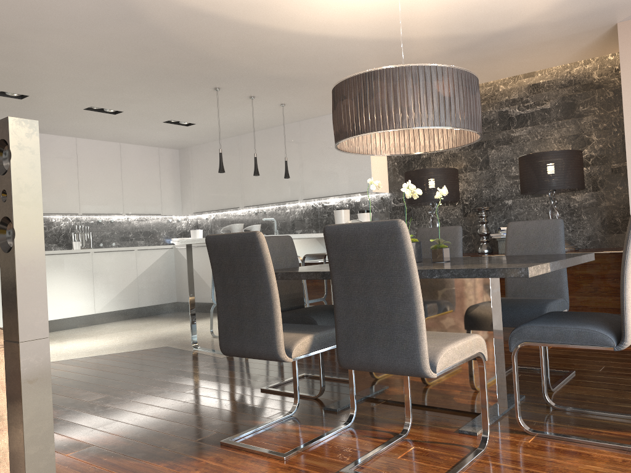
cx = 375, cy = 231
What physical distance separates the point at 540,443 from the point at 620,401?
0.73m

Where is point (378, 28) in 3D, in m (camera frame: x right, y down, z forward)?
(0.02, -1.54, 4.11)

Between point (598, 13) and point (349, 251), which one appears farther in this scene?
point (598, 13)

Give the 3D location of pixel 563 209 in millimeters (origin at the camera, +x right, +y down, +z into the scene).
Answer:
(1915, -218, 5509)

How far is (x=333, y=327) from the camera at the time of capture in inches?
102

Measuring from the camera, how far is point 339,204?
23.4ft

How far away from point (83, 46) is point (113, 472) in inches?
128

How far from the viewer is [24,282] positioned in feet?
4.60

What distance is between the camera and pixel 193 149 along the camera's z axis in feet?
27.3

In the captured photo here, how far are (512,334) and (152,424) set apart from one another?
1916 mm

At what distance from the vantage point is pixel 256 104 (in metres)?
6.10

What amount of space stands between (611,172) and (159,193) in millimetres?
6302

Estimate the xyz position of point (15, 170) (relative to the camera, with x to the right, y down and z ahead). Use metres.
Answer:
(-0.93, -0.16, 1.40)

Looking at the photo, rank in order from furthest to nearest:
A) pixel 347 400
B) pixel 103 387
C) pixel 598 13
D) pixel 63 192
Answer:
pixel 63 192, pixel 598 13, pixel 103 387, pixel 347 400

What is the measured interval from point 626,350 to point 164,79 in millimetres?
4528

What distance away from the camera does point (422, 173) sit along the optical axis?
5.73 meters

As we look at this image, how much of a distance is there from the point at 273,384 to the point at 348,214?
3243 millimetres

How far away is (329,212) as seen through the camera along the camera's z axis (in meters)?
7.23

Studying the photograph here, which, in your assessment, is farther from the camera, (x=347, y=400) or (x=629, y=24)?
(x=629, y=24)

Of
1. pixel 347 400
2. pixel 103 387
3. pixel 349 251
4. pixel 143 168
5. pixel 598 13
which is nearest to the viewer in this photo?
pixel 349 251

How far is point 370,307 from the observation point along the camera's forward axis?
1988 mm

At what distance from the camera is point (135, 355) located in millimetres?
4829

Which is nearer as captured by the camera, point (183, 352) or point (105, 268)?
point (183, 352)
